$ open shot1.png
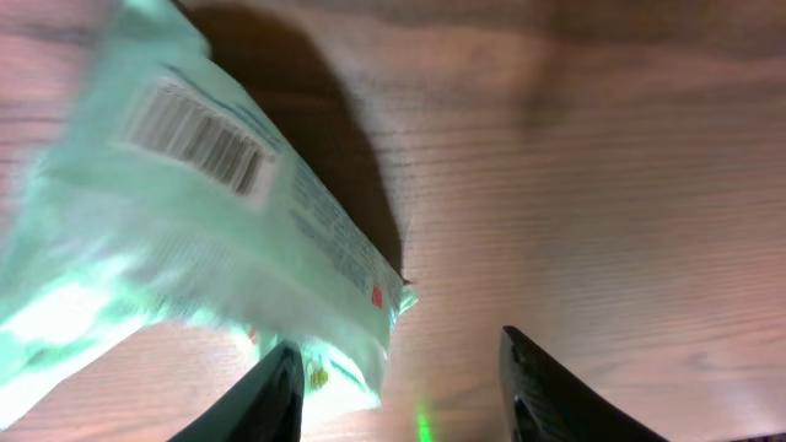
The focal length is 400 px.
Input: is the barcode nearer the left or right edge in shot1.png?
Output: left
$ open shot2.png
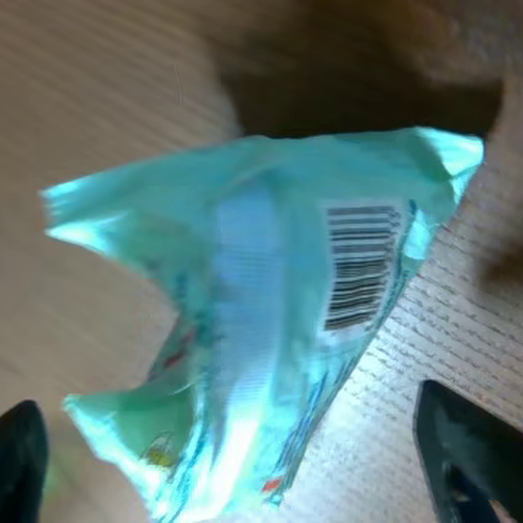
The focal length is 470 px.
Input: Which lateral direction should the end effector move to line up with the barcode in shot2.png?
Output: right
